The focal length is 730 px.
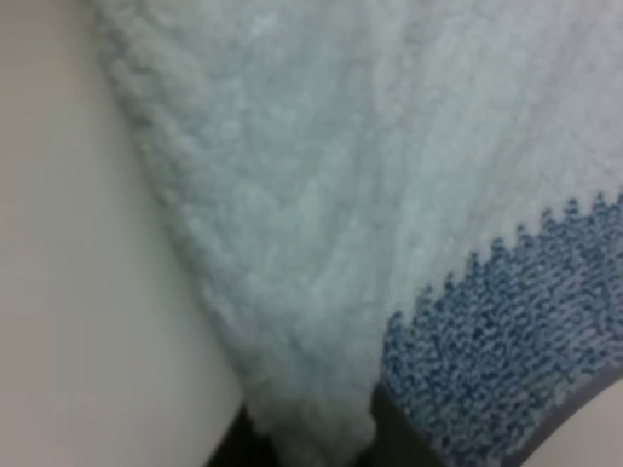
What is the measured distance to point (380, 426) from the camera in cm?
9.2

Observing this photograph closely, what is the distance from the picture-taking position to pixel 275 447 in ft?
0.288

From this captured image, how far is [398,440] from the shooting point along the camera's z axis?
8.9cm

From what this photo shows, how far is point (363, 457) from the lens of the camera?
85 mm

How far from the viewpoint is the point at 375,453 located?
0.282 ft

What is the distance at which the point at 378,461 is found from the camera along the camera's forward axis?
84 millimetres

